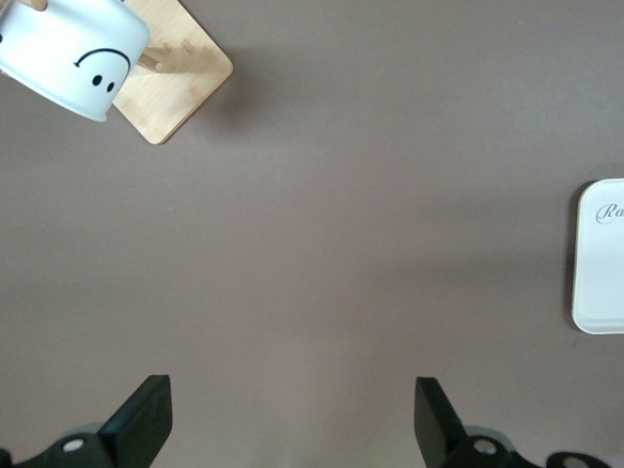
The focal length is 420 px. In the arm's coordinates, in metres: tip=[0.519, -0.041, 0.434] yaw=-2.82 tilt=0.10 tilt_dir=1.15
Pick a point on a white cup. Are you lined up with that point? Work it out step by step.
White cup: pixel (73, 51)
Going straight down, the gripper lands at: (333, 236)
Error right in the image ~ -0.176 m
Error up in the image ~ 0.179 m
Image right, in the arm's axes = (cos(yaw), sin(yaw)) = (cos(-2.82), sin(-2.82)) = (-0.949, -0.316)
Image up, in the arm's axes = (-sin(yaw), cos(yaw)) = (0.316, -0.949)
Move = error right * image right + error up * image up = -0.176 * (-0.949, -0.316) + 0.179 * (0.316, -0.949) = (0.224, -0.114) m
New position = tip + move = (0.519, -0.041) + (0.224, -0.114) = (0.743, -0.155) m
Length of the move = sqrt(0.224**2 + (-0.114)**2) = 0.251 m
Lined up (within 0.02 m)? 0.251 >= 0.02, so no
